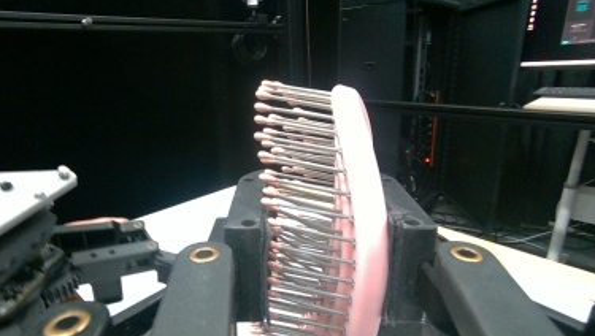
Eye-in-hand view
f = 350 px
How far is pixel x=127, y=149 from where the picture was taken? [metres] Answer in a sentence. Relative to the camera, pixel x=127, y=149 sits at a depth of 1.16 metres.
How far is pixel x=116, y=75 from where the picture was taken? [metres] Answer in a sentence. Relative to the camera, pixel x=116, y=75 sits at a depth of 1.08 metres.
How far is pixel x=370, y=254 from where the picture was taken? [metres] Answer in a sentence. Relative to the camera, pixel x=370, y=254 sits at a depth of 0.08 metres.
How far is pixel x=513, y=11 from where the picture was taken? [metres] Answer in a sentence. Relative to the camera, pixel x=513, y=11 sits at a depth of 1.35 metres.
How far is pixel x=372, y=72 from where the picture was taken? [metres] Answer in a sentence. Relative to the camera, pixel x=372, y=72 sits at a depth of 1.55 metres.
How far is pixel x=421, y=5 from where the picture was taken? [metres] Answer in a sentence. Relative to the camera, pixel x=421, y=5 sits at a depth of 1.54 metres.
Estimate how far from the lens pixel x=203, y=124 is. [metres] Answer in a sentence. The estimated depth of pixel x=203, y=124 from the camera is 1.34 metres.
